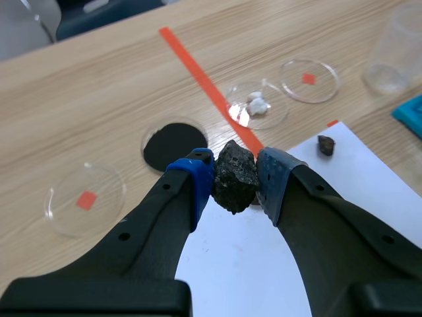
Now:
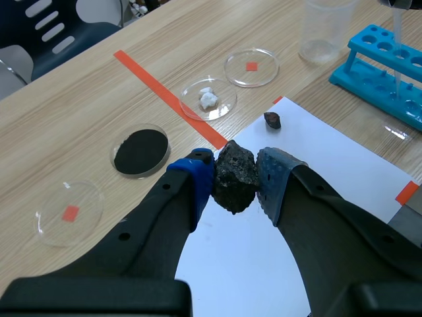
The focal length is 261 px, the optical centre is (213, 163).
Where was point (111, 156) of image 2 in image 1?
[141, 145]
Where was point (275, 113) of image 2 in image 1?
[331, 139]
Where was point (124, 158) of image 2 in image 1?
[154, 151]
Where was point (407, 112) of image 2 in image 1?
out of view
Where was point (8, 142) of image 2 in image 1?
[28, 103]
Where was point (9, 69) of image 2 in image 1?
[36, 18]
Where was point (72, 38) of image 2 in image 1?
[107, 0]
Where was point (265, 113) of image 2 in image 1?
[320, 137]
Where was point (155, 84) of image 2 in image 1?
[200, 74]
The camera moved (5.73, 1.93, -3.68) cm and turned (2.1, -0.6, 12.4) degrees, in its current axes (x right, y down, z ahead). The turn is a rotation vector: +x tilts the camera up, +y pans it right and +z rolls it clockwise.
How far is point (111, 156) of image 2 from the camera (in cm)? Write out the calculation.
In image 1: (141, 145)
Lens distortion: small
With the camera's turn undone = (141, 145) rotated by (-2.1, 0.6, -12.4) degrees = (143, 170)
Parallax in x = 143 - 111 = 32 px
Pixels from centre = 143 - 213 = -70 px
Depth = (focal length * move right - pixels from centre * move ahead) / parallax = (261 * 5.73 - (-70) * (-3.68)) / 32 = (1495.53 - 257.6) / 32 = 1237.93 / 32 = 38.7 cm
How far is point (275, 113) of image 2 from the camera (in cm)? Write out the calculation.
In image 1: (331, 139)
Lens distortion: small
With the camera's turn undone = (331, 139) rotated by (-2.1, 0.6, -12.4) degrees = (327, 123)
Parallax in x = 327 - 275 = 52 px
Pixels from centre = 327 - 213 = 114 px
Depth = (focal length * move right - pixels from centre * move ahead) / parallax = (261 * 5.73 - 114 * (-3.68)) / 52 = (1495.53 - (-419.52)) / 52 = 1915.05 / 52 = 36.8 cm
